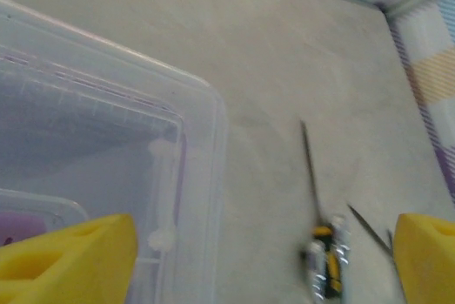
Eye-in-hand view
Query: Vertical offset of the screwdriver handles at [326, 270] w.r.t. gripper axis, gripper frame. Reply in plain English.
Result: According to the wrist camera, the screwdriver handles at [326, 270] sit relative to the claw's center line at 20.2cm down.
Query: Is the screwdriver handles at [326, 270] sitting left or right of the fingertips? Reply in plain English.
Result: Relative to my fingers, the screwdriver handles at [326, 270] are on my right.
Query: I need the approach-axis distance from the fingertips to the screwdriver handles at [326, 270]. Reply in plain English.
Result: The along-axis distance from the fingertips to the screwdriver handles at [326, 270] works out to 14.5cm.
